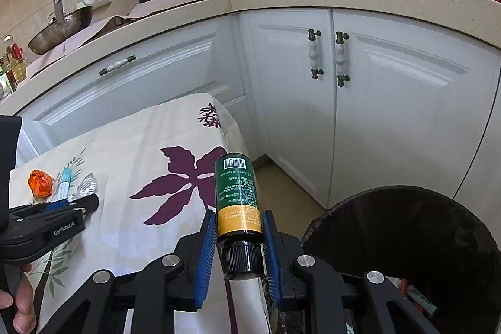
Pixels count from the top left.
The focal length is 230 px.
- will need to grip the small dark bottle @ (239, 218), how wide is it
Give it in m.
- It measures about 0.021m.
- In this picture, how far from the camera is the black trash bin in m?
- Approximately 0.240m.
- Estimate the camera's range to the small dark bottle @ (239, 218). Give it in m.
- The small dark bottle @ (239, 218) sits about 0.107m away.
